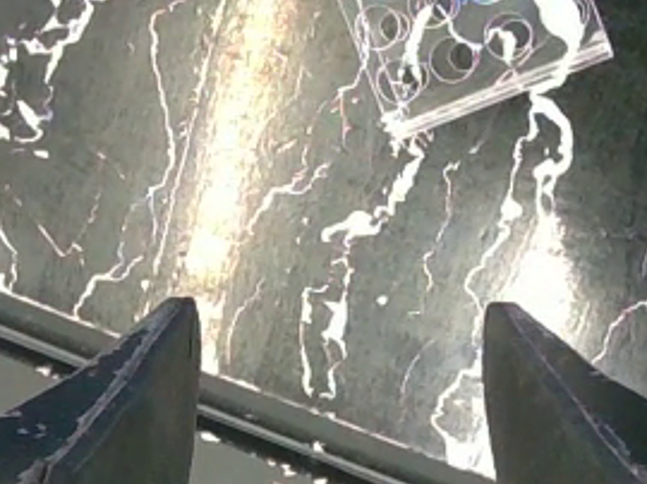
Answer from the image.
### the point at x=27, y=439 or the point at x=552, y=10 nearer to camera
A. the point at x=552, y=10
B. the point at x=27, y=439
B

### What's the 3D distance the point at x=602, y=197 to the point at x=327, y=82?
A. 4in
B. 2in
A

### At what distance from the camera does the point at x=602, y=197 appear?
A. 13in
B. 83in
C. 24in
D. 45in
A

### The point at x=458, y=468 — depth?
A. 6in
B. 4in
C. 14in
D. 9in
C

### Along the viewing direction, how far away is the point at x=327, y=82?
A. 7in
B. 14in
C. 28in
B

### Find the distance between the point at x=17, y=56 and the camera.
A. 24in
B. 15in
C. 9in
B

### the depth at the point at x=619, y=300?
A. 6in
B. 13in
B

